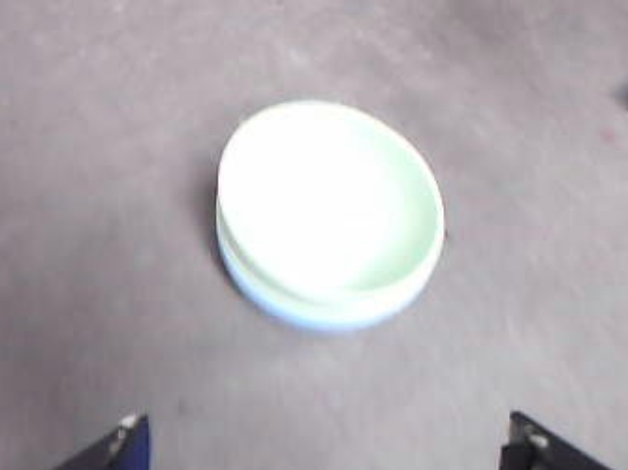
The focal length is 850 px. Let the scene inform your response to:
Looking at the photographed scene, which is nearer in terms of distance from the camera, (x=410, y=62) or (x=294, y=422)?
(x=294, y=422)

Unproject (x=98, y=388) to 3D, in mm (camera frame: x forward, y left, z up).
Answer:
(514, 130, -93)

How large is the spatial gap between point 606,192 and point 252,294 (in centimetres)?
27.8

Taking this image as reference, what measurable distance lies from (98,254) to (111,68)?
15.8 centimetres

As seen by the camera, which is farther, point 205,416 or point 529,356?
point 529,356

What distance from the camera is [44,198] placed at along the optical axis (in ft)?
1.90

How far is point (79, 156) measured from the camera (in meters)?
0.60

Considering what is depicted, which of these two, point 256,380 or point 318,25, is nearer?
point 256,380

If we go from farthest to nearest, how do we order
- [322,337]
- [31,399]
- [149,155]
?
[149,155] → [322,337] → [31,399]

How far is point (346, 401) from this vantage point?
52.6 centimetres

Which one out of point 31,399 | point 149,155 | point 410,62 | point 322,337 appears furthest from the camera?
point 410,62

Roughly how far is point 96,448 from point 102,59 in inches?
22.30

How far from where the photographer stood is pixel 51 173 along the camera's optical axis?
589 mm

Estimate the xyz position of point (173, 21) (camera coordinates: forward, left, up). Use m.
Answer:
(0.671, 0.108, 0.165)

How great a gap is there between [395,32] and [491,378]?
0.30m

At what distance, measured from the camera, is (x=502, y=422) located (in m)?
0.53

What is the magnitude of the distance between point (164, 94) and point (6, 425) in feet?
0.86

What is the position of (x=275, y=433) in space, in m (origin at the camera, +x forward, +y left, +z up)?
(0.511, 0.023, -0.120)

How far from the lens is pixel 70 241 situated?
56.4cm

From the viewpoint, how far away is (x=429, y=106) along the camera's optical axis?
2.152 ft

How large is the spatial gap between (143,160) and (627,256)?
34.8cm

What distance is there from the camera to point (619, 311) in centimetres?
58.0

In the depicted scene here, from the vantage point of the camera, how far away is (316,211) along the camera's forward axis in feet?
1.91
